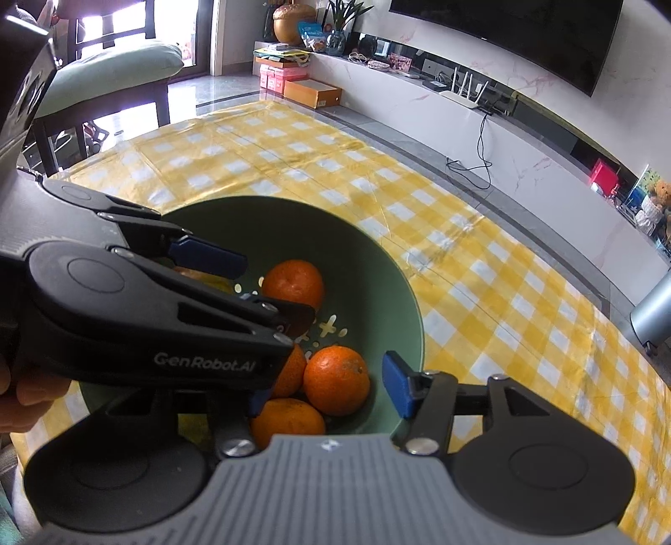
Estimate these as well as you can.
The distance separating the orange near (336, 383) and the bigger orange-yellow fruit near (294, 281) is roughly 3 inches.
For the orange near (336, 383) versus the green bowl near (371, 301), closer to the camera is the orange.
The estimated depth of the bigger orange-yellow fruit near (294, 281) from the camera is 9 inches.
